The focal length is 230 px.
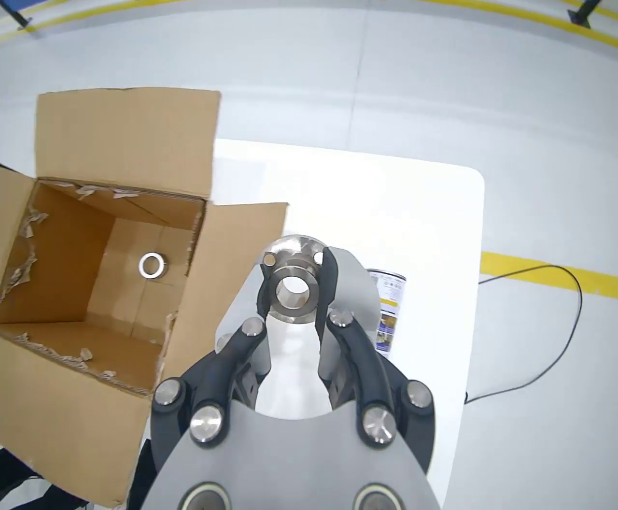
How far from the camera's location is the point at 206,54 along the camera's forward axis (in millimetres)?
1330

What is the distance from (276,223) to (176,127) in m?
0.18

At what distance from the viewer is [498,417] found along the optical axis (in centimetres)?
80.7

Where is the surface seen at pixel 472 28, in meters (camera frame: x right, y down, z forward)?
(0.968, -1.328, 1.222)

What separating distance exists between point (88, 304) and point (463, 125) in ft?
5.02

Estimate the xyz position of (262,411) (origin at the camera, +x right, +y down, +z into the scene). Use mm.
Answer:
(-74, 261, 387)

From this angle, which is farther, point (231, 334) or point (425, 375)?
point (425, 375)

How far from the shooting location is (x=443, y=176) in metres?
0.42

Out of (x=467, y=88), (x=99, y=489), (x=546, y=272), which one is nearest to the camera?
(x=99, y=489)

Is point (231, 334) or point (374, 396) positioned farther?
point (231, 334)

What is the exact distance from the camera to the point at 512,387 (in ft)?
2.70

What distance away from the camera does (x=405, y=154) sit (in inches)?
42.25

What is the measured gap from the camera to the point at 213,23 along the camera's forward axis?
1392mm

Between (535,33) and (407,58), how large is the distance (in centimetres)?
85.0

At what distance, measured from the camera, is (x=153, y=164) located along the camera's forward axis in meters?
0.28

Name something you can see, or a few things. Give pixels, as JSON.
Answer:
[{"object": "metal flange", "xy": [294, 289]}]

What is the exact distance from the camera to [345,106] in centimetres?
117.0

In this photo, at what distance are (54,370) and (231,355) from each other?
0.35m
